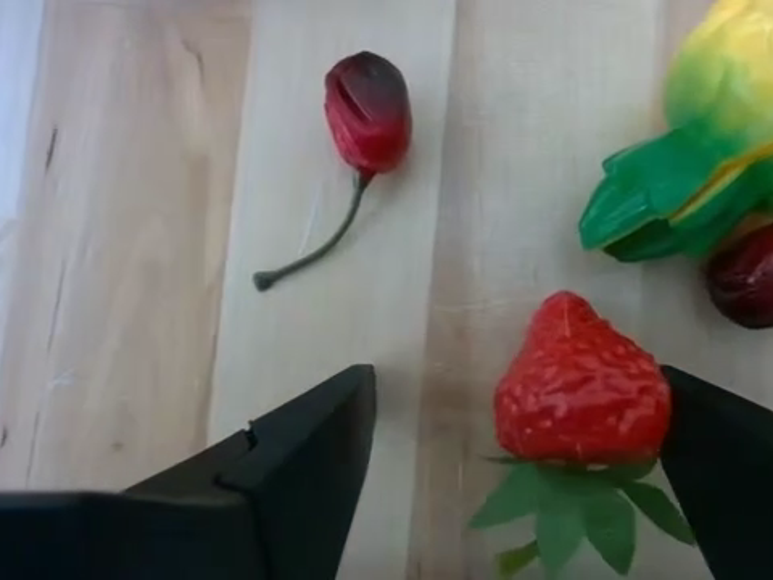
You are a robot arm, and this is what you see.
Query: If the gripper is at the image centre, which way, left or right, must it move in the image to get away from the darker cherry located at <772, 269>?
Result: left
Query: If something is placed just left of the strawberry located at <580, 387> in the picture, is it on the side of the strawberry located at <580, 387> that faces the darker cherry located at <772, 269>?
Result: no
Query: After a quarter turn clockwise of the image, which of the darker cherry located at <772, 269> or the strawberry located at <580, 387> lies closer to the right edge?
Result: the darker cherry
